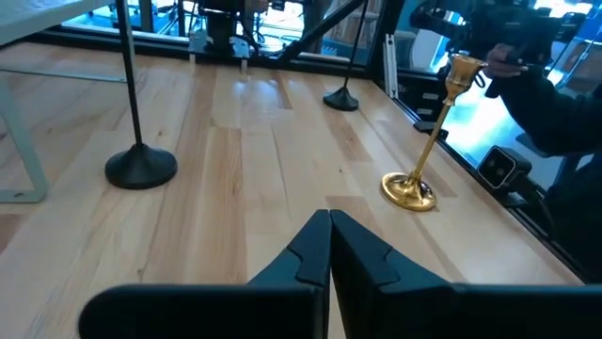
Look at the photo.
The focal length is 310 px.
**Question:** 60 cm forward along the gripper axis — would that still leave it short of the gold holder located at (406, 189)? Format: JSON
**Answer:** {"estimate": false}

